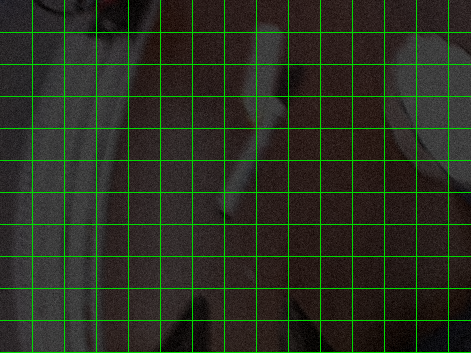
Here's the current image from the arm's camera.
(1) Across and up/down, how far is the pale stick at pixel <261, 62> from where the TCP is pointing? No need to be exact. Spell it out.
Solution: two centimetres to the right, then ten centimetres up
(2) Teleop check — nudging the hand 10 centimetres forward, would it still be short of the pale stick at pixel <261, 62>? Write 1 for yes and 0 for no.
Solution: 1
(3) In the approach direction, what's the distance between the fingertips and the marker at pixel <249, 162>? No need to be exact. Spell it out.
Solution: eleven centimetres
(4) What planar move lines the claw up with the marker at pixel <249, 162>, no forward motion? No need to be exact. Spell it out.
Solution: one centimetre to the right, then two centimetres up
